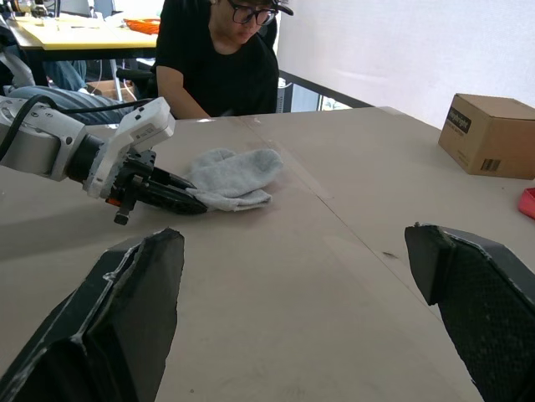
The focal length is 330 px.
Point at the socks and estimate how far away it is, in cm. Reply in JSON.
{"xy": [233, 176], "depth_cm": 42.5}
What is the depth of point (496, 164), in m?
0.49
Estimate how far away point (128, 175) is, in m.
0.31
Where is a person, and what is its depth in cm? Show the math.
Location: (220, 58)
Opposite edges: (155, 59), (277, 59)
Size in the image = 277 - 155 = 122 px
Real size ≈ 32.7 cm
Distance from the camera = focal length × real size / size in the image = 330 × 32.7 / 122 = 88.5 cm
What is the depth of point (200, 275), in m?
0.28
